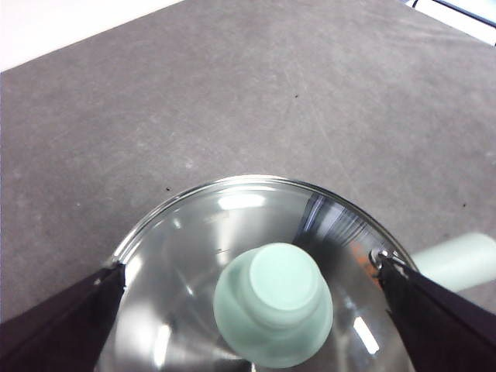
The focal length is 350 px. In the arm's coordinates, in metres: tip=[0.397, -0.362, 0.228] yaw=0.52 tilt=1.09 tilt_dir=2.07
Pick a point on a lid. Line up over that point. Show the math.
Lid: at (176, 252)
Where the gripper would land: (256, 277)
Offset right in the image ≈ -0.038 m
Offset up in the image ≈ 0.033 m
Image right, in the arm's axes = (cos(yaw), sin(yaw)) = (cos(0.52), sin(0.52)) = (0.868, 0.497)
Image up, in the arm's axes = (-sin(yaw), cos(yaw)) = (-0.497, 0.868)
Move = offset right × image right + offset up × image up = -0.038 × (0.868, 0.497) + 0.033 × (-0.497, 0.868) = (-0.049, 0.010) m
Target = tip + move = (0.397, -0.362) + (-0.049, 0.010) = (0.348, -0.352) m
Distance to move = √((-0.049)² + 0.010²) = 0.050 m
Lined up before the move (within 0.02 m)? 0.050 ≥ 0.02, so no
